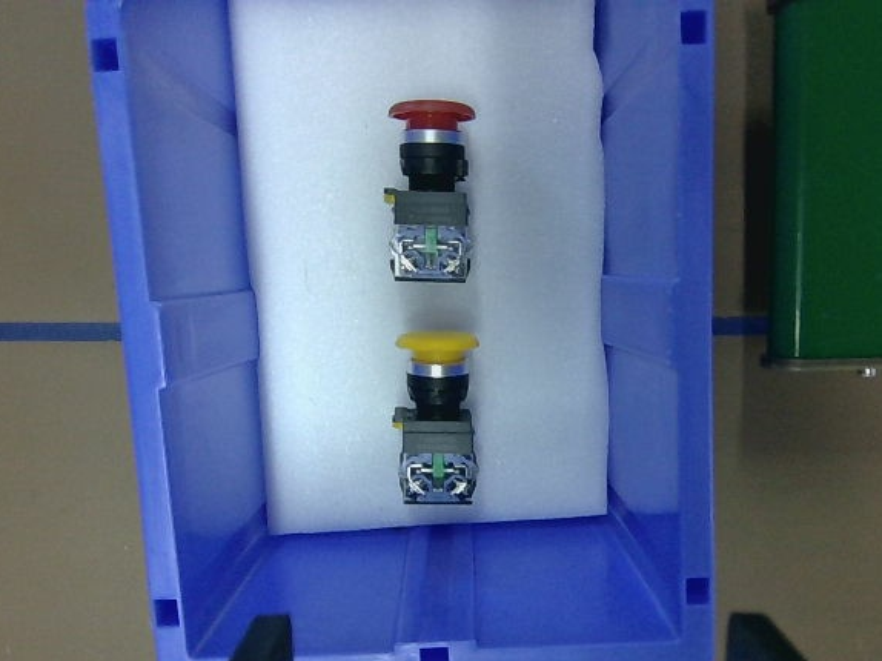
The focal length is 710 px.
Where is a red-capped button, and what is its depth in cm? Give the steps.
Position in the image: (420, 114)
Endpoints: (389, 115), (474, 115)
Span in pixels = 474 - 389 = 85 px
Actual span ≈ 3.7 cm
Distance = focal length * actual span / span in pixels = 710 * 3.7 / 85 = 30.9 cm
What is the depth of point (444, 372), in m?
0.319
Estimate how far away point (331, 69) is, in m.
0.329
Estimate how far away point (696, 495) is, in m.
0.250
